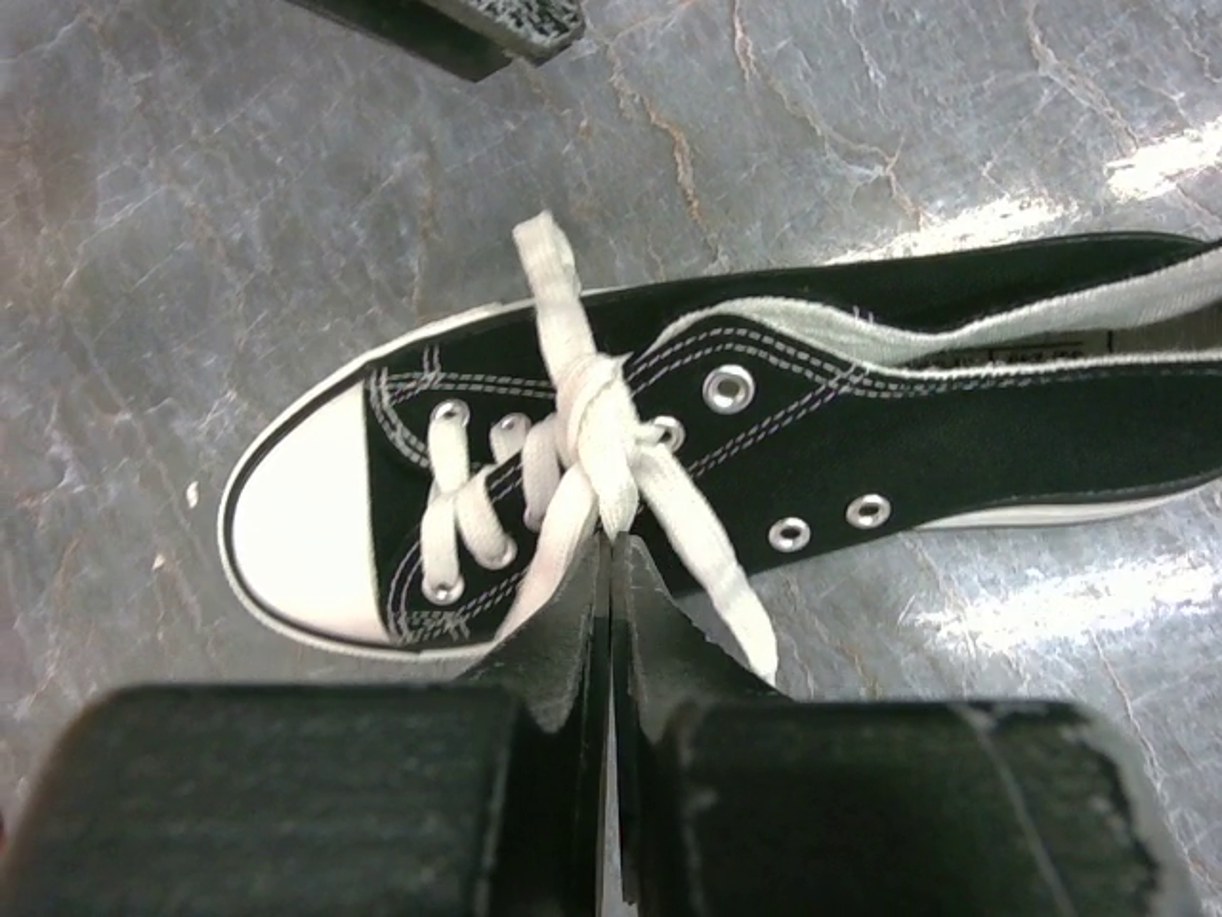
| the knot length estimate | 33 mm |
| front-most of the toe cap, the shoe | the shoe |
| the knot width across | 16 mm |
